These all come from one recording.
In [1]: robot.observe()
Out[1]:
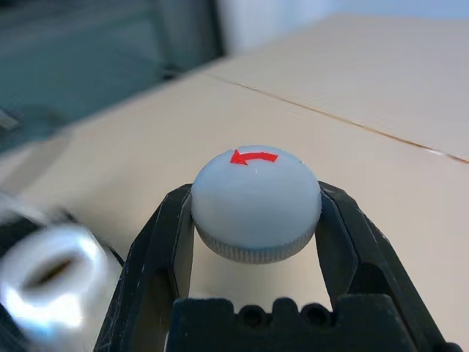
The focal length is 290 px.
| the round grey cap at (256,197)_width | 50 mm. |
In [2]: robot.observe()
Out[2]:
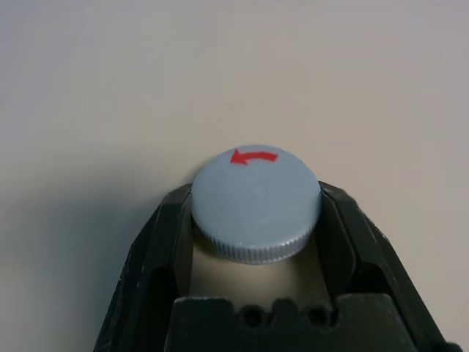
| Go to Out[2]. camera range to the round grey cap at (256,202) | 109 mm. |
